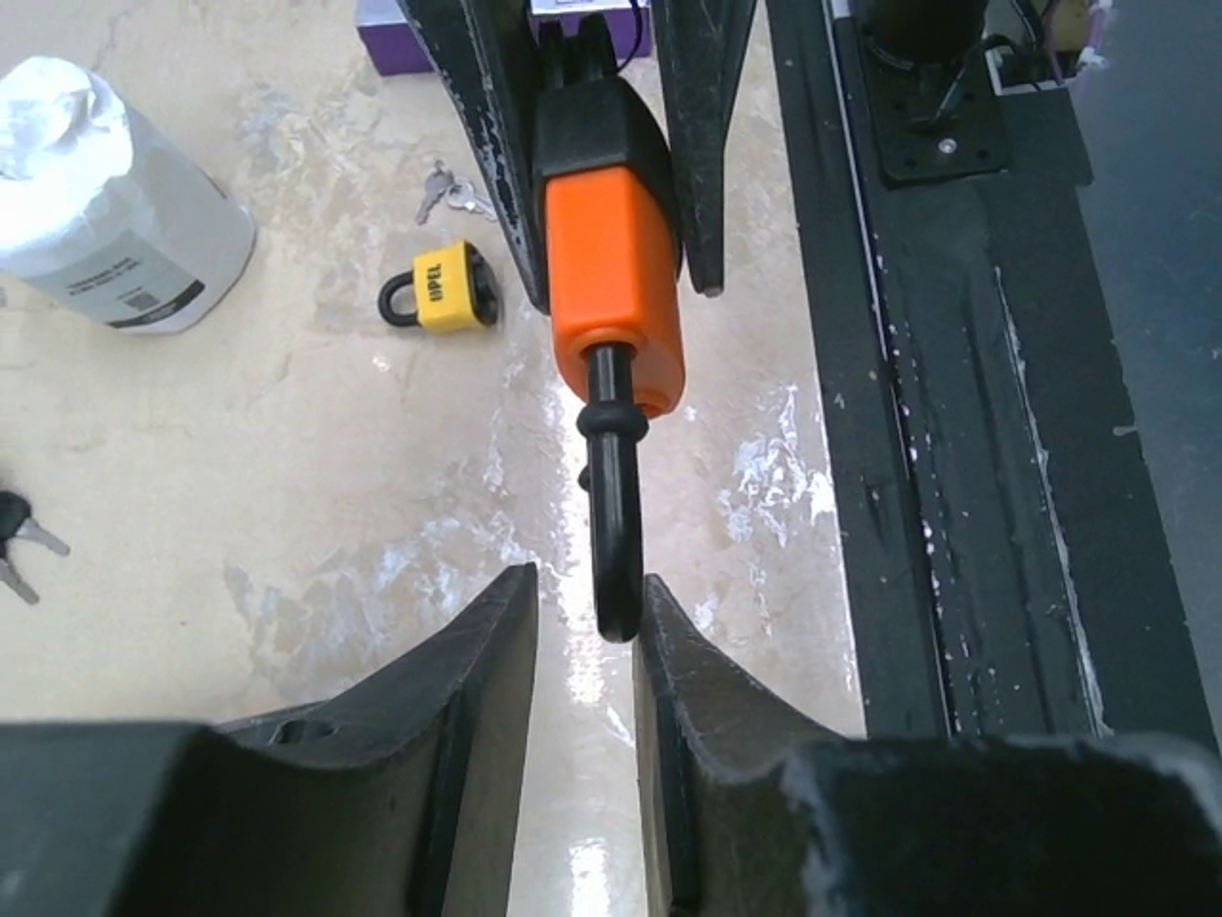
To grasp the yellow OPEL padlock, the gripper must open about 4.5 centimetres.
